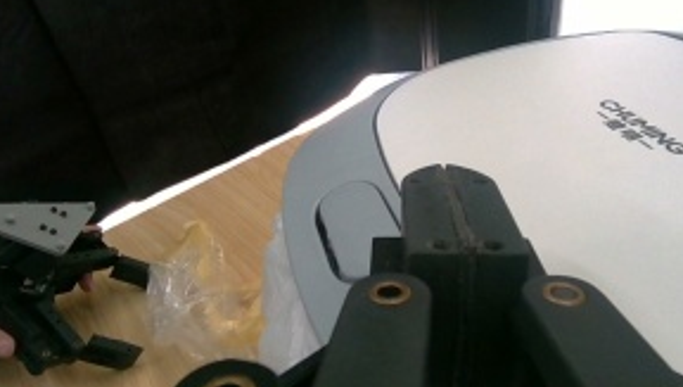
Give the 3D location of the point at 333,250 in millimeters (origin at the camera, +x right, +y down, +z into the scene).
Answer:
(-2, 16, 145)

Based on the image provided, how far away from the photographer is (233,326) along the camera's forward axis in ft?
1.31

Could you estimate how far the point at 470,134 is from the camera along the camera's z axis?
171mm

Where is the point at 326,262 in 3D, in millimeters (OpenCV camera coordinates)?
(-4, 19, 143)

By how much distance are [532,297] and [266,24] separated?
1.43 m

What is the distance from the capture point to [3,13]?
107.9 cm

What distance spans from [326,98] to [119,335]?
124.3 centimetres

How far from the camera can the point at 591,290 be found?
0.07 m

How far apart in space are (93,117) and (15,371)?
915mm

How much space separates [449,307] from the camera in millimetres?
80

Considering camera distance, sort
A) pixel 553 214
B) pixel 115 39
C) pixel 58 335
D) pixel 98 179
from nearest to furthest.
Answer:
pixel 553 214
pixel 58 335
pixel 115 39
pixel 98 179

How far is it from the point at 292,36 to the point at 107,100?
507mm

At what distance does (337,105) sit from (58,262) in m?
1.30

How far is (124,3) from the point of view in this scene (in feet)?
3.89

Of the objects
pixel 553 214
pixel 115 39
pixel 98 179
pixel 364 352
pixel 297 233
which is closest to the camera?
pixel 364 352

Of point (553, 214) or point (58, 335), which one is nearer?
point (553, 214)

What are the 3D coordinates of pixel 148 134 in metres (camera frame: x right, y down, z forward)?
(-0.480, -0.150, 1.350)

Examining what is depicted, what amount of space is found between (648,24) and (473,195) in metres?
1.85

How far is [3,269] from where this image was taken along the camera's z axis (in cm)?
40.7

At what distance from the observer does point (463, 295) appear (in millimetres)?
80

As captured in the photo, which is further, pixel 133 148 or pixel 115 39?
pixel 133 148

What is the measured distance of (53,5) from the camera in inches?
44.13

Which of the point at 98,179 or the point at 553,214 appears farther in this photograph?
the point at 98,179
